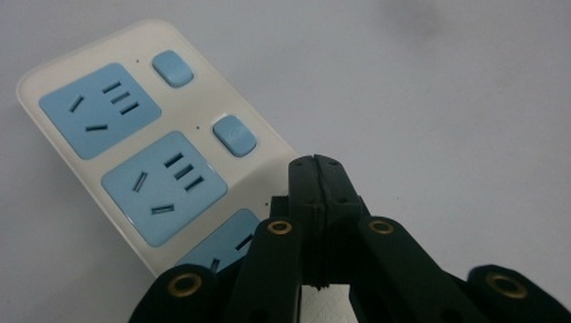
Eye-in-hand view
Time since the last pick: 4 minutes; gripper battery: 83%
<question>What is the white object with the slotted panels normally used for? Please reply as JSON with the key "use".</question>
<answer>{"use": "supplying electricity to several plugged-in devices"}</answer>
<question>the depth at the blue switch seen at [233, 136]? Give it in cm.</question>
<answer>Around 12.0 centimetres.</answer>
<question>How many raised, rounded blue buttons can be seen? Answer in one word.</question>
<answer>Two</answer>
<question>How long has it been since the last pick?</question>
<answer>4 minutes</answer>
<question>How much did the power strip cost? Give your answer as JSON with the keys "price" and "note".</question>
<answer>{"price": null, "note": "The photo doesn't show what it cost, so I can't tell."}</answer>
